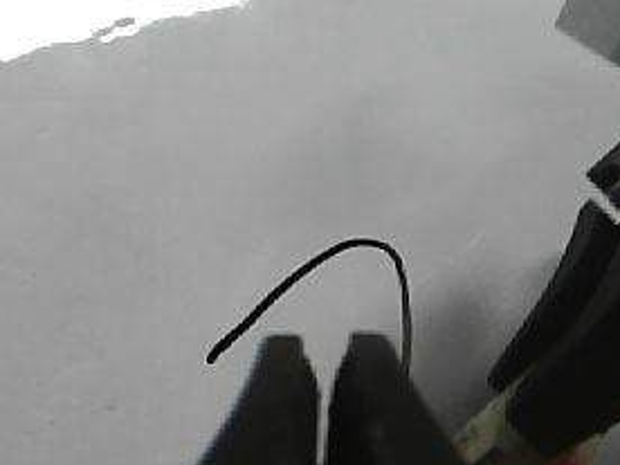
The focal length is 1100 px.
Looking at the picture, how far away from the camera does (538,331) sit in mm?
383

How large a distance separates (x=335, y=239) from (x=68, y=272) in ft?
0.34

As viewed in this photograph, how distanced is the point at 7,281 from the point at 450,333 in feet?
0.56

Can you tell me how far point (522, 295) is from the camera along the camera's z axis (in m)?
0.46

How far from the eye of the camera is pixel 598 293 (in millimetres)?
362

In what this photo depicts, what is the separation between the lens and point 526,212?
47.7 cm

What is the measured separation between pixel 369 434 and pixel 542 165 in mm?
409

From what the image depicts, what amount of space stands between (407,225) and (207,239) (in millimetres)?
86

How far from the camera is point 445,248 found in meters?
0.46

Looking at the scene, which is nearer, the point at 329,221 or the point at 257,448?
the point at 257,448

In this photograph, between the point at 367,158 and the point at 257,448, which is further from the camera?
the point at 367,158

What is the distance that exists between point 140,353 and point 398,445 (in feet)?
1.02

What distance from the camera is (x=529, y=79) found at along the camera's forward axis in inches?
19.69

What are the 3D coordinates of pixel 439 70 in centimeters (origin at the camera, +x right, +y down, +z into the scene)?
(5.7, -7.1, 48.3)

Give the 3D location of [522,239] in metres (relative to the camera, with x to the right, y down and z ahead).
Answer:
(0.090, 0.003, 0.471)

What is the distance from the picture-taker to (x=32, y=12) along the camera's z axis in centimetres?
42.0

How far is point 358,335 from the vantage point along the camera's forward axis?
16.57 inches

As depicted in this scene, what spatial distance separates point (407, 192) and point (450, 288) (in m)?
0.04

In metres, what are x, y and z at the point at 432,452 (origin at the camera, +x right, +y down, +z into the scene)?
(0.010, 0.017, 0.091)

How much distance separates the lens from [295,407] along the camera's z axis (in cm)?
9.7
